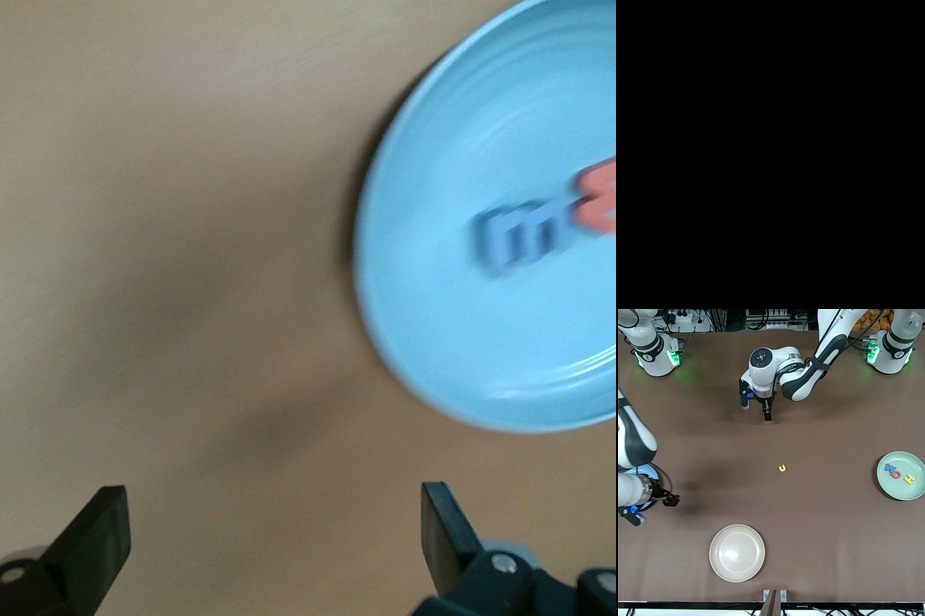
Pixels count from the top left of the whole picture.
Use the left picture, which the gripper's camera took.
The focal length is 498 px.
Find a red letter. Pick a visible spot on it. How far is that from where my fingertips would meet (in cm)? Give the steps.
Where the fingertips would meet: at (276, 490), depth ≈ 16.4 cm
Red letter: at (606, 197), depth ≈ 22.3 cm
Forward = object depth − fingertip depth = 22.3 − 16.4 = 5.9 cm
Right of the fingertips ≈ 14.5 cm
Down from the fingertips ≈ -11.1 cm
Distance = √(forward² + right² + down²) = √(5.9² + 14.5² + (-11.1)²) = 19.2 cm
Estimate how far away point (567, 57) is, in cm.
20.4
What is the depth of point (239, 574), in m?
0.302
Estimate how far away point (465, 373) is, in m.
0.249
